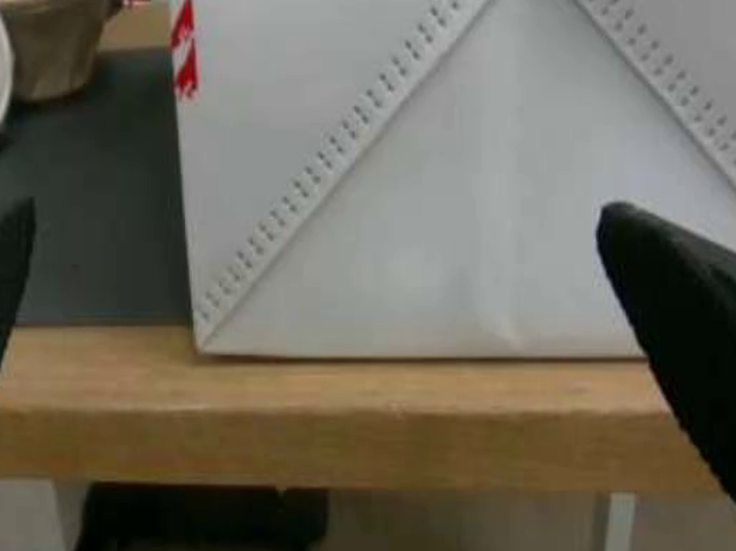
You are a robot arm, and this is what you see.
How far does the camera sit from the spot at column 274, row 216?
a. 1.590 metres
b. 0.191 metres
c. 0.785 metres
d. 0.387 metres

b

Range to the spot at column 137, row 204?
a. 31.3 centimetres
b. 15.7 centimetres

a

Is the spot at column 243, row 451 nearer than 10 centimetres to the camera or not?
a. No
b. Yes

a

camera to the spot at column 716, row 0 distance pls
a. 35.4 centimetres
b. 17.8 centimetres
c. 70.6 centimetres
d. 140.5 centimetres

b

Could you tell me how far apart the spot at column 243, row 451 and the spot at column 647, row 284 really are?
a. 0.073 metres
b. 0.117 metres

b

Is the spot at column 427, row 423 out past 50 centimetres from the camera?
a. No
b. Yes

a

